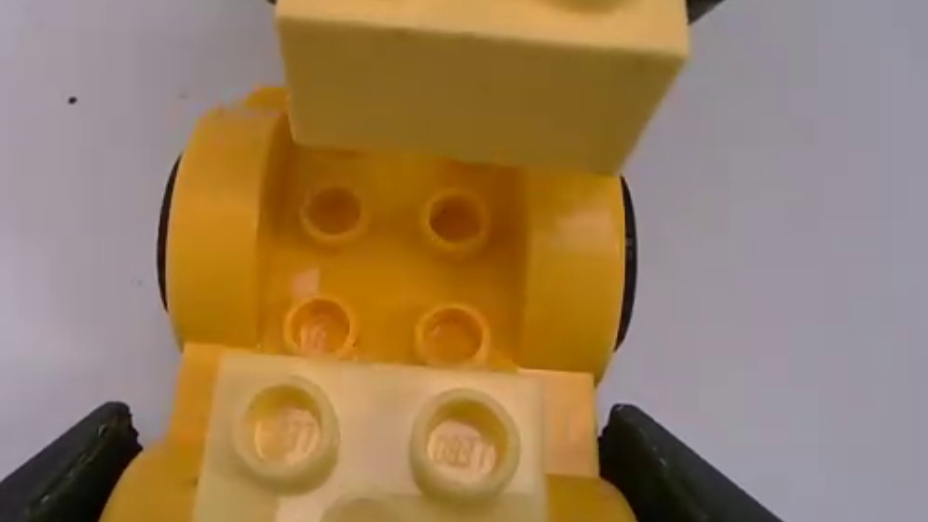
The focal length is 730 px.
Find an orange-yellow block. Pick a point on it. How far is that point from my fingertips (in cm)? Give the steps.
Where the fingertips would meet: at (361, 446), depth: about 9.5 cm
Orange-yellow block: at (307, 251), depth: about 9.4 cm
Forward = object depth - fingertip depth = 9.4 - 9.5 = -0.1 cm
Right of the fingertips: about -0.7 cm
Down from the fingertips: about -2.6 cm
Distance = sqrt(forward^2 + right^2 + down^2) = sqrt((-0.1)^2 + (-0.7)^2 + (-2.6)^2) = 2.7 cm
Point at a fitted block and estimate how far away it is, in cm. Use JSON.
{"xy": [480, 8], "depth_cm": 5.6}
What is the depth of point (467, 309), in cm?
8.7
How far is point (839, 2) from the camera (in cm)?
14.3
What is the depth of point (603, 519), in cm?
6.9
